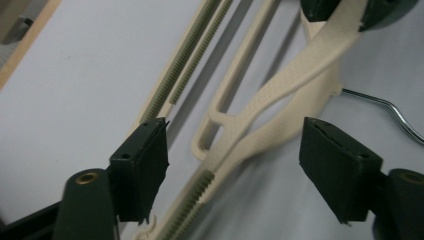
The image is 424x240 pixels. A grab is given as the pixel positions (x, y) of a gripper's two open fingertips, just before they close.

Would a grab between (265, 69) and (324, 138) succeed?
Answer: Yes

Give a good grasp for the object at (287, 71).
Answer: [[251, 93], [285, 140]]

